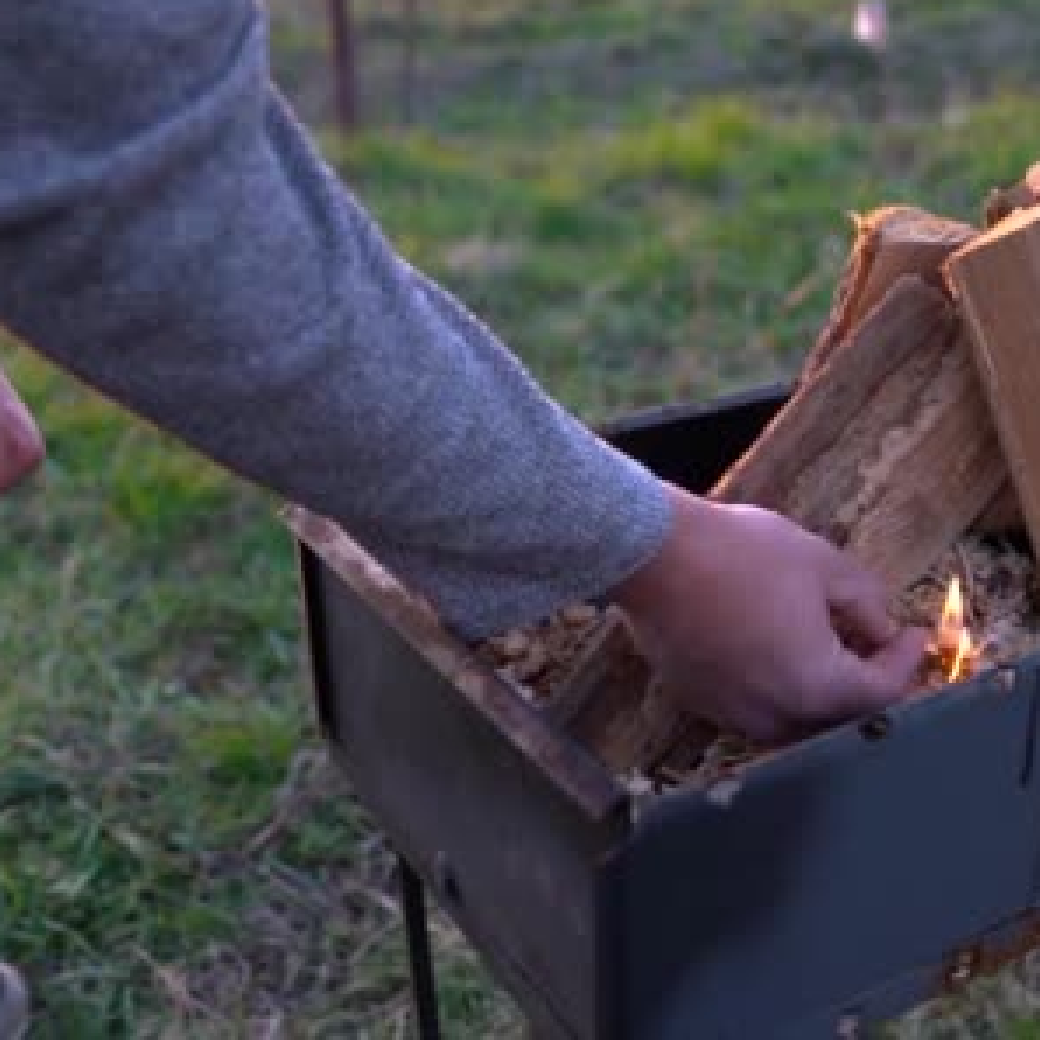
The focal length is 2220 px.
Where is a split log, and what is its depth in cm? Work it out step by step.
Pixel: (838, 463)
Opposite edges: (614, 765), (971, 232)
Apparent size = √((971 - 614)² + (765 - 232)²) = 642 px
Actual size ≈ 25.1 cm
Distance = focal length × actual size / apparent size = 2220 × 25.1 / 642 = 86.8 cm
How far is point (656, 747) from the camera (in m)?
0.805
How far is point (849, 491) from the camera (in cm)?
86.1
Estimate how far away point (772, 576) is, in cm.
72.0
